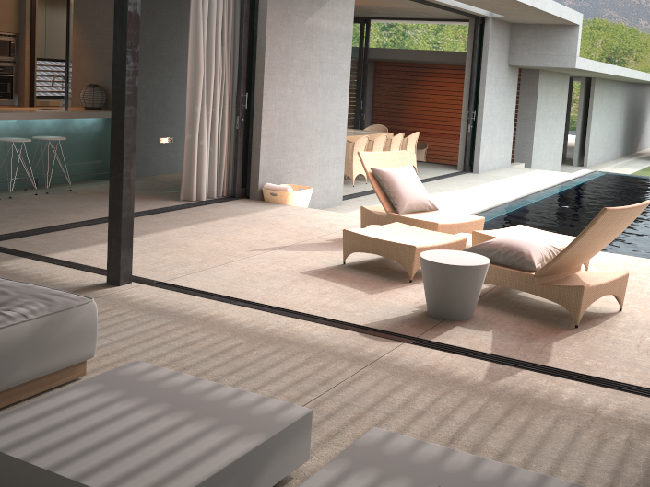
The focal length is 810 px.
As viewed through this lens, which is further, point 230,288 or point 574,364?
point 230,288

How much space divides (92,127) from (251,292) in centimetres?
561

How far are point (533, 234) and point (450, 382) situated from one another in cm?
326

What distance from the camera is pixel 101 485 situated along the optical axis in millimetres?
2584

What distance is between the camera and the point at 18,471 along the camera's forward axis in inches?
107

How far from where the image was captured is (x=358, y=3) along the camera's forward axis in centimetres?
1521

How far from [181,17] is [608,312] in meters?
7.82

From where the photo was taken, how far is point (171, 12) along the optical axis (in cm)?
1120

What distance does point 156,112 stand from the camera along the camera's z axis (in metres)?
11.3

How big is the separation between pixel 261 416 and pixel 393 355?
1.62m

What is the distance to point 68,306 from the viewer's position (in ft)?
12.7

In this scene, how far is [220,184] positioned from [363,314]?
4.78m

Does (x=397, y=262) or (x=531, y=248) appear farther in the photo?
(x=397, y=262)

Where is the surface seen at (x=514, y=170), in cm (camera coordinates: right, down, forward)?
(426, -163, 1810)

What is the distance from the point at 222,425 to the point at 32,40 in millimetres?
10000

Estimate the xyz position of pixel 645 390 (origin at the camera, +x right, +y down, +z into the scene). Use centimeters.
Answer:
(168, 77, 430)

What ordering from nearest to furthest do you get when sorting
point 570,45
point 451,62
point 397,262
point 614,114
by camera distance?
point 397,262, point 570,45, point 451,62, point 614,114

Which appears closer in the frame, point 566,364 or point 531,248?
point 566,364

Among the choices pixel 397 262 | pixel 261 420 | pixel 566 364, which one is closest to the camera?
pixel 261 420

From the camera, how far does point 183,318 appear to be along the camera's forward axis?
510 centimetres

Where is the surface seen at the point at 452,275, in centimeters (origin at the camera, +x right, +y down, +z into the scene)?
(83, 21, 530)

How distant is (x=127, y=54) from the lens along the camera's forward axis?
17.7ft

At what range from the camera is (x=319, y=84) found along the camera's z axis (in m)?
10.8
